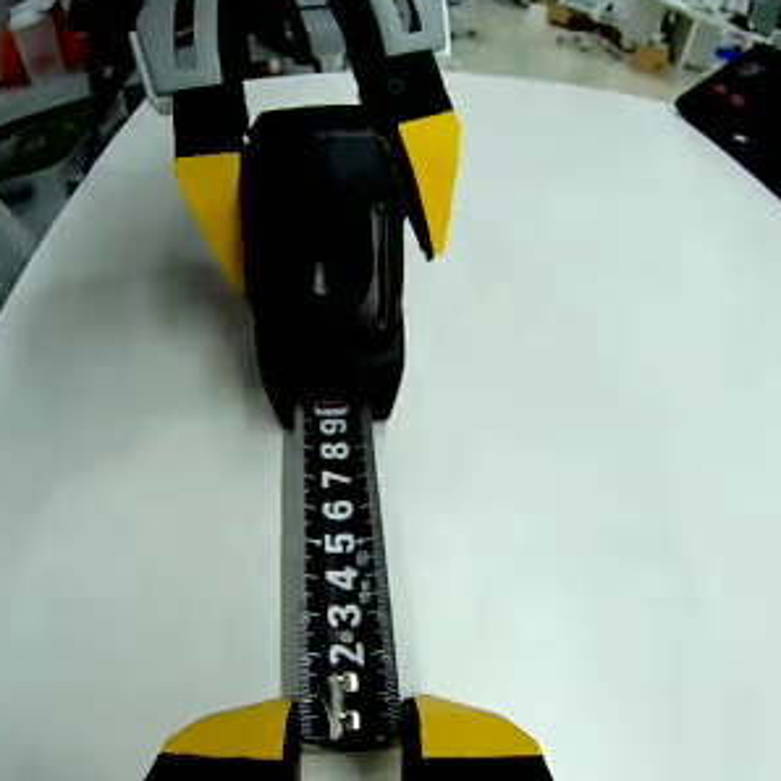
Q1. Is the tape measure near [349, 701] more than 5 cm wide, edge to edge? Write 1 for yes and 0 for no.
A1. 0

